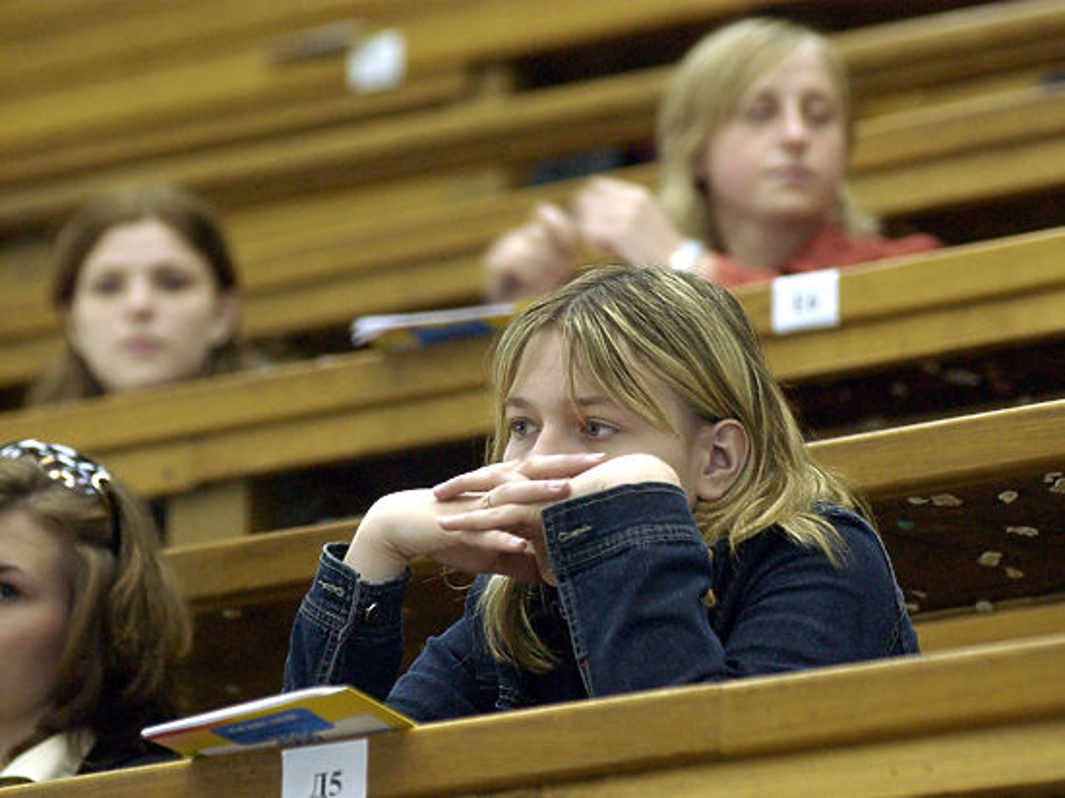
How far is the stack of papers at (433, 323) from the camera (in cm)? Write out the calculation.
Opposite edges: (350, 335), (509, 318)
Actual size ≈ 14.2 cm
Size in pixels = √((509 - 350)² + (335 - 318)²) = 160 px
Focal length ≈ 7980 px
Depth = focal length × actual size / size in pixels = 7980 × 14.2 / 160 = 708.2 cm
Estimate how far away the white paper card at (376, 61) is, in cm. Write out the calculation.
Opposite edges: (376, 32), (376, 92)
Actual size ≈ 7.0 cm
Size in pixels = 92 - 32 = 60 px
Depth = focal length × actual size / size in pixels = 7980 × 7.0 / 60 = 931.0 cm
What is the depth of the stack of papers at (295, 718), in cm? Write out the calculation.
Opposite edges: (151, 742), (384, 704)
Actual size ≈ 18.4 cm
Size in pixels = √((384 - 151)² + (742 - 704)²) = 236 px
Depth = focal length × actual size / size in pixels = 7980 × 18.4 / 236 = 622.2 cm
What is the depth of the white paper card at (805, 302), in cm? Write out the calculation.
Opposite edges: (770, 301), (840, 301)
Actual size ≈ 6.1 cm
Size in pixels = 840 - 770 = 70 px
Depth = focal length × actual size / size in pixels = 7980 × 6.1 / 70 = 695.4 cm
